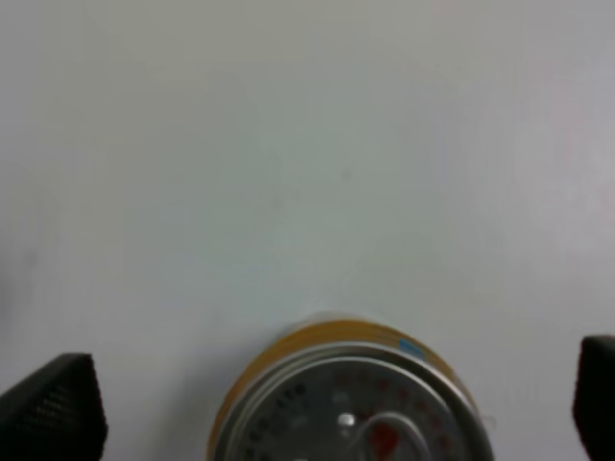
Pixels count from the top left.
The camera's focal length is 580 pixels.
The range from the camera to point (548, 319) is 0.187 metres.
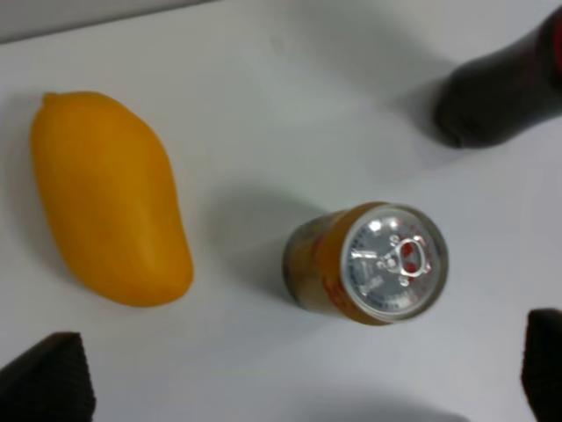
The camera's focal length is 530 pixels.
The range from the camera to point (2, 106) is 0.279 metres.
